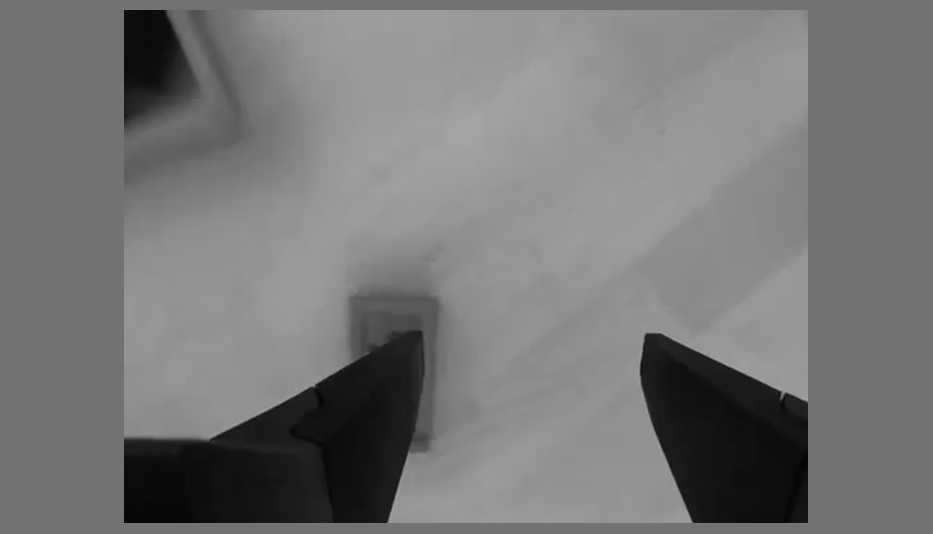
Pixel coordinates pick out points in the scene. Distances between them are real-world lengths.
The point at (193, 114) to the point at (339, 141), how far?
Approximately 65 millimetres.
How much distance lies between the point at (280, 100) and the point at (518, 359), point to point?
Approximately 145 millimetres.
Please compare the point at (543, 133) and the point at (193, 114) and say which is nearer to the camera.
The point at (193, 114).
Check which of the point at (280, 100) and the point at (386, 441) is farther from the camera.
The point at (280, 100).
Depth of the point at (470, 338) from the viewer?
Approximately 198 millimetres.
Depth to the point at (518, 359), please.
Approximately 199 millimetres.
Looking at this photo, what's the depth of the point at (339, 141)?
Approximately 191 millimetres.
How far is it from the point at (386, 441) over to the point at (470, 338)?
Approximately 117 millimetres.
